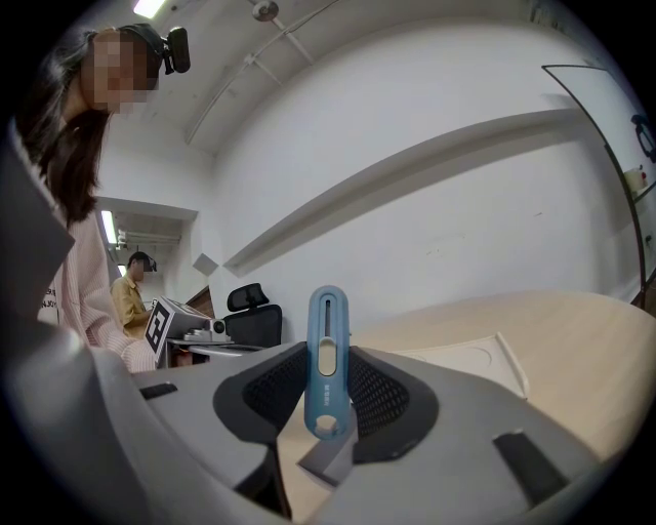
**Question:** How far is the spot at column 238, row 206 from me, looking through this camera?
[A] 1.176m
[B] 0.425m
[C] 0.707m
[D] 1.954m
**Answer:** [A]

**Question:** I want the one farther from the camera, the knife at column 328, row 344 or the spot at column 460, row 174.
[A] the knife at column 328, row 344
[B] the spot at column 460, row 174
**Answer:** [B]

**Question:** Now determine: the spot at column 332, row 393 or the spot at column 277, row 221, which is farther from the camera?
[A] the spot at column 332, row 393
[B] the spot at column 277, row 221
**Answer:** [B]

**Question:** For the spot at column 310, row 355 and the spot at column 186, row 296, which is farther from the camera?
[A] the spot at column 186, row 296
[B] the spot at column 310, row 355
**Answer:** [A]

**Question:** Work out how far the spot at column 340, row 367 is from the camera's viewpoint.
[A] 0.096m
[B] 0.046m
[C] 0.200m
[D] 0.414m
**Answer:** [A]

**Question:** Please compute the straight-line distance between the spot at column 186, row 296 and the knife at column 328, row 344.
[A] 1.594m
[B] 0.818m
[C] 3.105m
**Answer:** [C]

